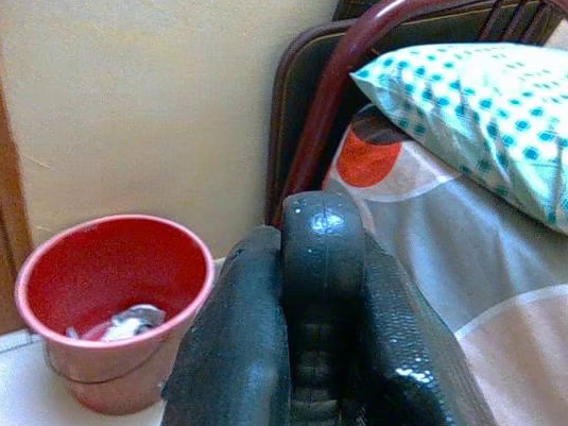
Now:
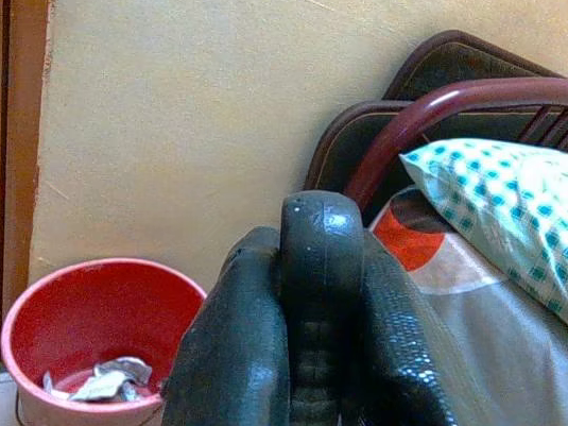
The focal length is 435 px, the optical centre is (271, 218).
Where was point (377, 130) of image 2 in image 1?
[328, 52]
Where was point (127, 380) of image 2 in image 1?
[144, 325]
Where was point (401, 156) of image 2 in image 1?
[352, 75]
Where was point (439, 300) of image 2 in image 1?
[402, 204]
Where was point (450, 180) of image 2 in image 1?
[400, 89]
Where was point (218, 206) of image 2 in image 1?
[193, 153]
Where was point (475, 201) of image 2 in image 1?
[423, 106]
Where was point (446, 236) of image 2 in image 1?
[403, 144]
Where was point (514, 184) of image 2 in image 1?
[457, 83]
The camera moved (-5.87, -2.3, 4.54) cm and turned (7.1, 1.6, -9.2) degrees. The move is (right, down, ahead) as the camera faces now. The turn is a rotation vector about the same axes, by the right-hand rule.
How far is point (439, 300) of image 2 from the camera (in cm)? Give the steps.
Same point in image 1: (402, 204)
Lens distortion: small
With the camera's turn undone = (402, 204) rotated by (-7.1, -1.6, 9.2) degrees = (386, 278)
Disparity in x = 386 - 439 = -53 px
Pixels from centre = 386 - 271 = 115 px
Depth = (focal length × move right - pixels from centre × move ahead) / disparity = (435 × (-5.87) - 115 × 4.54) / (-53) = (-2553.45 - 522.1) / (-53) = -3075.55 / (-53) = 58.0 cm
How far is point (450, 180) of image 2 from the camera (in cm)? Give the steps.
Same point in image 1: (400, 89)
Lens distortion: small
With the camera's turn undone = (400, 89) rotated by (-7.1, -1.6, 9.2) degrees = (398, 167)
Disparity in x = 398 - 450 = -52 px
Pixels from centre = 398 - 271 = 127 px
Depth = (focal length × move right - pixels from centre × move ahead) / disparity = (435 × (-5.87) - 127 × 4.54) / (-52) = (-2553.45 - 576.58) / (-52) = -3130.03 / (-52) = 60.2 cm
